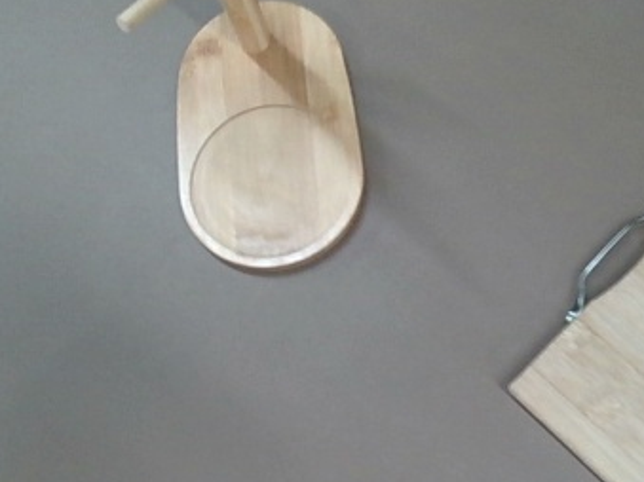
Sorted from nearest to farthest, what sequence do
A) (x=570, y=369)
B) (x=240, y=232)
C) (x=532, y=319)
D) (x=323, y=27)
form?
1. (x=570, y=369)
2. (x=532, y=319)
3. (x=240, y=232)
4. (x=323, y=27)

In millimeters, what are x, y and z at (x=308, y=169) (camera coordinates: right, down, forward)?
(-9, -51, 549)

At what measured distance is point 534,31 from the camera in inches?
22.41

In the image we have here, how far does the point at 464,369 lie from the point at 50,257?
32.1 cm

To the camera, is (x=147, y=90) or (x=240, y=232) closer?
(x=240, y=232)

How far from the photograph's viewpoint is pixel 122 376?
53.1 cm

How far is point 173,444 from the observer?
0.509m

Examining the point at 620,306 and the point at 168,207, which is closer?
the point at 620,306

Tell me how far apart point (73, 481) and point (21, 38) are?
364 mm

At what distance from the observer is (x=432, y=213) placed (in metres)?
0.535

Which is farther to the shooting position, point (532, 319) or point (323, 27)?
point (323, 27)

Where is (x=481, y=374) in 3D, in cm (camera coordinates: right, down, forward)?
(10.9, 9.1, 49.2)

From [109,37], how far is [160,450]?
337 millimetres

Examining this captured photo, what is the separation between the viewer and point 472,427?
0.482 m

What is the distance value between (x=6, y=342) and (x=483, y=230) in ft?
1.185

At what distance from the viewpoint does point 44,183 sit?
0.592m

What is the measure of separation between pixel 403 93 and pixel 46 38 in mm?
299

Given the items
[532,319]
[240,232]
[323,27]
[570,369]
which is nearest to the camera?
[570,369]

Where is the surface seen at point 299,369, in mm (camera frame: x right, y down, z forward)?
(-16, 90, 513)

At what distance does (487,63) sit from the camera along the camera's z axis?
22.30 inches

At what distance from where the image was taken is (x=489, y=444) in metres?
0.476

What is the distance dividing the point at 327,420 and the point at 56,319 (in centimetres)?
21.9

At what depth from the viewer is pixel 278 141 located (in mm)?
560
